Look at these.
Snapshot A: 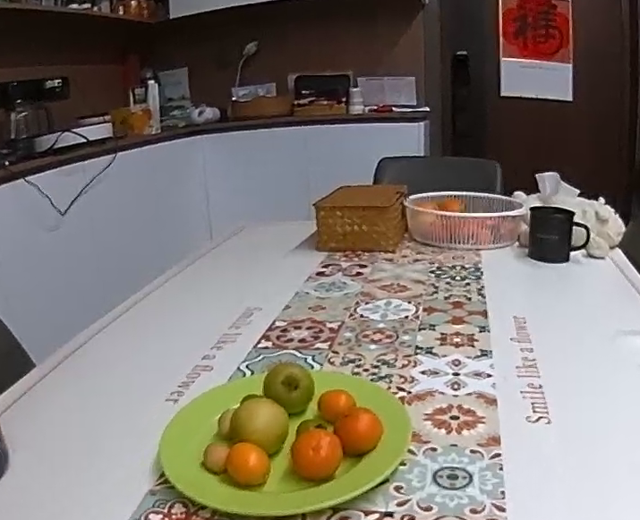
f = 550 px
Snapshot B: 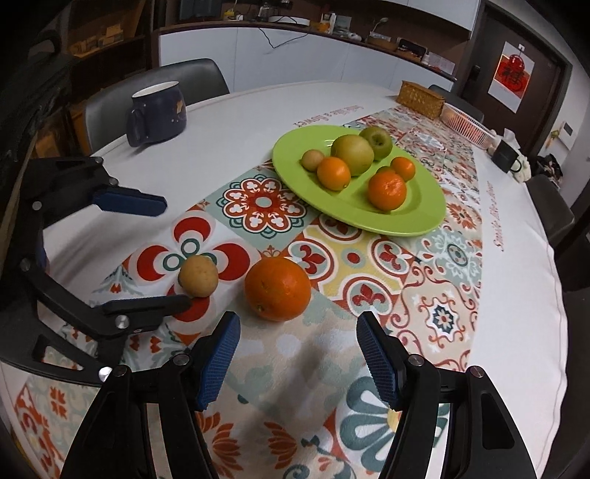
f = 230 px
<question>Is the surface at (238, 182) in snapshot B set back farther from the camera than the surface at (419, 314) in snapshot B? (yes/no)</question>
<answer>Yes.</answer>
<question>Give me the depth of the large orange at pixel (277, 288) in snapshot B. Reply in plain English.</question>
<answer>Its depth is about 122 mm.</answer>
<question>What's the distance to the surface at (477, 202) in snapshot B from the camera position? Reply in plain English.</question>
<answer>Roughly 299 mm.</answer>
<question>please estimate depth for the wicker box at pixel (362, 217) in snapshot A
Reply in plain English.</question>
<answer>It's about 1056 mm away.</answer>
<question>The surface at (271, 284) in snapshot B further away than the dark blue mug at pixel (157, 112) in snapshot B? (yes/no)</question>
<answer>No.</answer>
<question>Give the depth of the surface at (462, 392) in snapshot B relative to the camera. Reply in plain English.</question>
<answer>The camera is 59 mm from the surface at (462, 392) in snapshot B.</answer>
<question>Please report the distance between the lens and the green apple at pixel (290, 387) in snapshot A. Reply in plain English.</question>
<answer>I'd say 496 mm.</answer>
